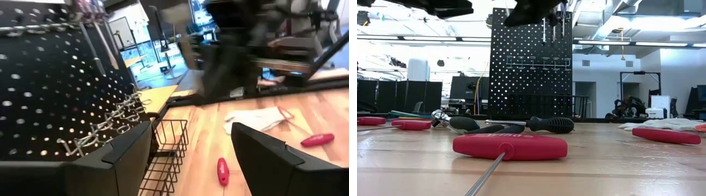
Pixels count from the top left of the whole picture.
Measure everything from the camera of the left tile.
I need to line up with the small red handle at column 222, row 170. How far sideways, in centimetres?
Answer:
Right: 9.6 cm.
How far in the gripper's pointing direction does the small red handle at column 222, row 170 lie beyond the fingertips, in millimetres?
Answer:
234 mm.
